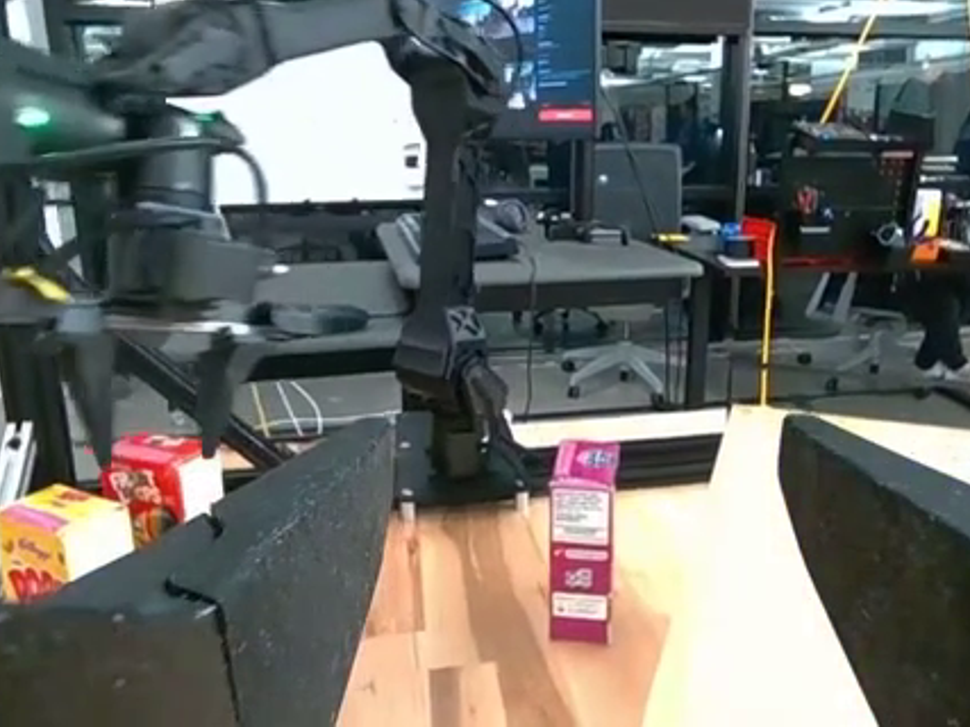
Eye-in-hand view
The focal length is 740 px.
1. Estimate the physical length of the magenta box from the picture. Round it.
0.14 metres
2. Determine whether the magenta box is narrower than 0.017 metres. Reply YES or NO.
NO
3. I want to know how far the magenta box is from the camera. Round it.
0.49 metres
